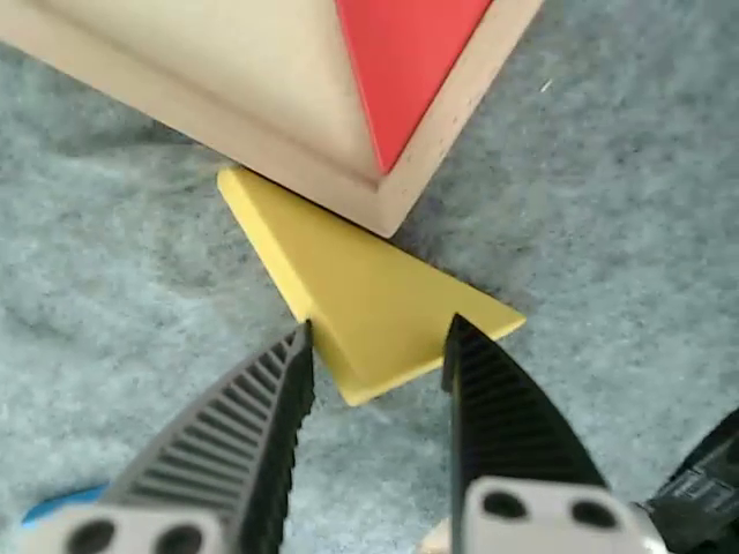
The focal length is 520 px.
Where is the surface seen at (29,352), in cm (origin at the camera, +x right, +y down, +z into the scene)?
(-10.9, 2.7, 17.5)

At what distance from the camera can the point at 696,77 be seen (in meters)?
0.138

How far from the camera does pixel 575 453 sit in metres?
0.084

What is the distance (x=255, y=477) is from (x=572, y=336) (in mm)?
133

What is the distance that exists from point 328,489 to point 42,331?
0.396 feet

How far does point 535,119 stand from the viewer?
5.59 inches

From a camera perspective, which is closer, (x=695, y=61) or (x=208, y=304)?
(x=695, y=61)

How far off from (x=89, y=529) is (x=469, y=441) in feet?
0.188

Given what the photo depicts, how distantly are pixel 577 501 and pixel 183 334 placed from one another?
13.5 cm

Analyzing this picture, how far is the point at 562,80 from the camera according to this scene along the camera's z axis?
13.7cm

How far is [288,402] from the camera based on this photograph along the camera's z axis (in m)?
0.100

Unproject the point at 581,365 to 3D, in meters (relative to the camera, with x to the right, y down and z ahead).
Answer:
(0.079, 0.034, 0.187)

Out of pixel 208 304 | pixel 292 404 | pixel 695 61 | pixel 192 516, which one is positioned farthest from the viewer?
pixel 208 304

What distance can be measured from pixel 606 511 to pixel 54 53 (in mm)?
144

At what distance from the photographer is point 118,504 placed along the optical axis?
7.5 centimetres

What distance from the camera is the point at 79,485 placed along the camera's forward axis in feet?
0.664

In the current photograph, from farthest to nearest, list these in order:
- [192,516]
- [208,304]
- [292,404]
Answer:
[208,304], [292,404], [192,516]

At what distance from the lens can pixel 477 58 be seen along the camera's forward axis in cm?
12.6

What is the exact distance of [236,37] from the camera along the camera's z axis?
0.419ft

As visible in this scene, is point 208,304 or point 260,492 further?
point 208,304

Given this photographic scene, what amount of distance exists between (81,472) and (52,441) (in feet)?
0.055

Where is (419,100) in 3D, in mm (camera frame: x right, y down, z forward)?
(15, -42, 131)

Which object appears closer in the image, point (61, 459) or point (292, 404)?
point (292, 404)
